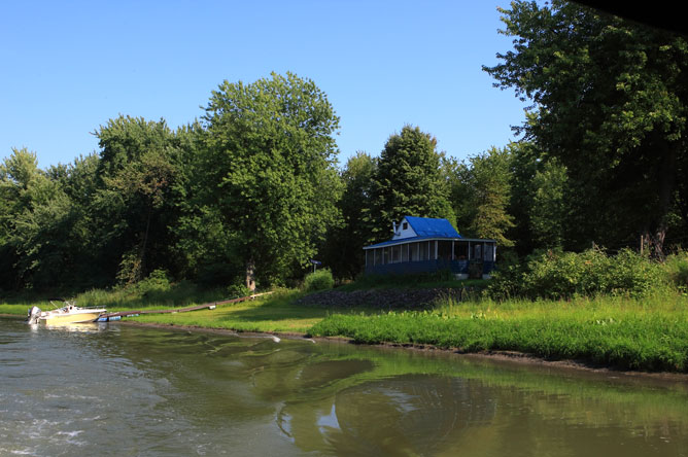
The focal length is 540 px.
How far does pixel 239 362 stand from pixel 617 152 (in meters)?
17.4

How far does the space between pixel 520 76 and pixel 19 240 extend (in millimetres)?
58432

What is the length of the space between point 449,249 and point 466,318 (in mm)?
25540

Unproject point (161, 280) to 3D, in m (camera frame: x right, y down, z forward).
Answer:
(-18.01, 5.12, 52.81)

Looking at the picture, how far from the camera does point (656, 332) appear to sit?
1161cm

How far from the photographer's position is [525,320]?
14867 mm

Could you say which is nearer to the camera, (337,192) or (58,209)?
(337,192)

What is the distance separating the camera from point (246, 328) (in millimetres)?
23312

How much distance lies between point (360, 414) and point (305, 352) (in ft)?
26.1

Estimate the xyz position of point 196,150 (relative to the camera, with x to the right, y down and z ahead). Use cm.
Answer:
(-1286, -677, 4666)

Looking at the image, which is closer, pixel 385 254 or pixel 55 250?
pixel 385 254

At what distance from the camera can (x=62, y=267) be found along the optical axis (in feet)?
206

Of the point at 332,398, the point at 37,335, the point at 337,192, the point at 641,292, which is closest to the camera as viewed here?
the point at 332,398

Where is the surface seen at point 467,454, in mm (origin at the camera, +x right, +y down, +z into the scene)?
(1475, 2709, 6426)

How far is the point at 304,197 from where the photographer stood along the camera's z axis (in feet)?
142

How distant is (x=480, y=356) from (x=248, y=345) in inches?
330

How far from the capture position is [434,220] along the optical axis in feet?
161

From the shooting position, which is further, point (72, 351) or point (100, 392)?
point (72, 351)

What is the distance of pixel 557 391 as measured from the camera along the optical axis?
9773 mm

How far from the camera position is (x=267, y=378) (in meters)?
12.2

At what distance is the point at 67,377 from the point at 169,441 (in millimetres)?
7012

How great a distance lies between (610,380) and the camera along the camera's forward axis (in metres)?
10.7

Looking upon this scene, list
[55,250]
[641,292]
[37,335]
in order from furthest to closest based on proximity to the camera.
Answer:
[55,250] > [37,335] > [641,292]
